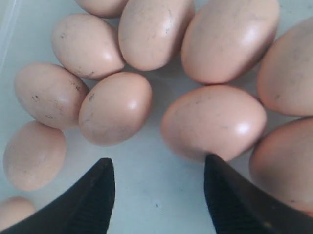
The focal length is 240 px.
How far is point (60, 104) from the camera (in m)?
0.16
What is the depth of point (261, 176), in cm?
11.5
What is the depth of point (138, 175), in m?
0.19
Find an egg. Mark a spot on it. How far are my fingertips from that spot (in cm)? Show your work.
Where the fingertips would meet: at (158, 175), depth ~ 12.0 cm
Egg: at (213, 121), depth ~ 11.7 cm
Ahead = object depth - fingertip depth = 11.7 - 12.0 = -0.3 cm
Right of the fingertips ~ 2.7 cm
Down from the fingertips ~ -2.7 cm
Distance = sqrt(ahead**2 + right**2 + down**2) = sqrt((-0.3)**2 + 2.7**2 + (-2.7)**2) = 3.8 cm
